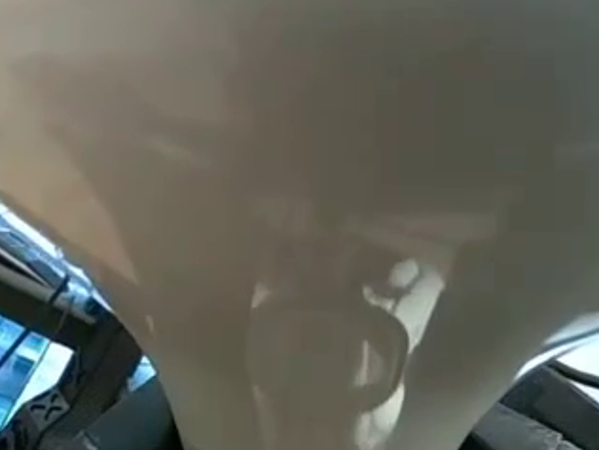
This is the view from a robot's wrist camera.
> Report the depth value at the surface at [344, 46]. Use millimeters.
Roughly 45mm.
> For this image, determine the depth of the surface at [139, 411]. Use millimeters.
Roughly 77mm.
> Given 260mm, is the surface at [112, 342] nearer the camera than that?
Nope.
> For this image, determine the depth of the surface at [228, 449]. Use millimeters.
Roughly 65mm.
